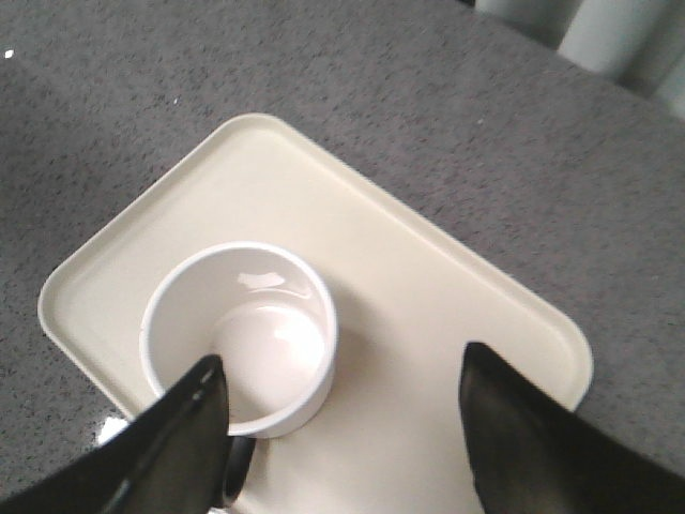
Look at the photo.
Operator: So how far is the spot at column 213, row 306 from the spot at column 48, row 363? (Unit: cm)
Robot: 11.7 cm
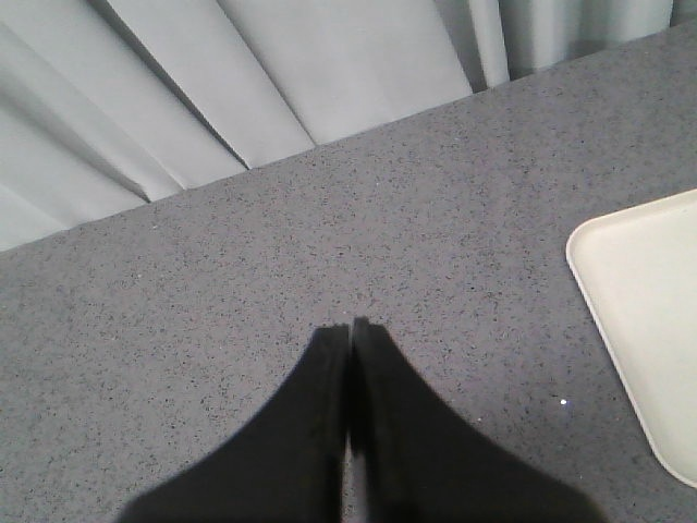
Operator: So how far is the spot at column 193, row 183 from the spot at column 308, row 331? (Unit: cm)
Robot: 26.8 cm
